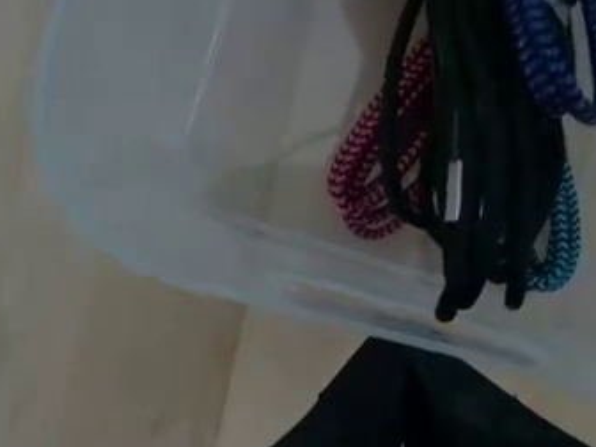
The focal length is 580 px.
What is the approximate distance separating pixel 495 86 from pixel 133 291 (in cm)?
11.1

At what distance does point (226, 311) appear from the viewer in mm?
169

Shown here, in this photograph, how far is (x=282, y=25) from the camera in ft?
0.556

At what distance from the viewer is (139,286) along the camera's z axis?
16.7 cm

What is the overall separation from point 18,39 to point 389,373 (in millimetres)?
139

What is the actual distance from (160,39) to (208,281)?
69mm

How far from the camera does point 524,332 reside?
0.579 feet

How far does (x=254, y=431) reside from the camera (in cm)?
16.9

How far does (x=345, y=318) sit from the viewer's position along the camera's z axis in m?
0.170

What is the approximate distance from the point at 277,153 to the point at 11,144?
0.234ft

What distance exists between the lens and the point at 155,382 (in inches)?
6.58

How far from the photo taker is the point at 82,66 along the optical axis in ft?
0.544

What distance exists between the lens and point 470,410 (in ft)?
0.227

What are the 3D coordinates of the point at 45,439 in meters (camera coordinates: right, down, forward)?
(-0.071, 0.061, 0.165)

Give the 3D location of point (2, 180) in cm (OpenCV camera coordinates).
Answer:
(-7.9, -1.1, 16.4)

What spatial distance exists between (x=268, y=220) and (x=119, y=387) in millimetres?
64

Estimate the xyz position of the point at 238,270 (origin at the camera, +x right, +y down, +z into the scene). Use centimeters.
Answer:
(-1.7, 1.4, 16.8)

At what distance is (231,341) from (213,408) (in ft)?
0.068
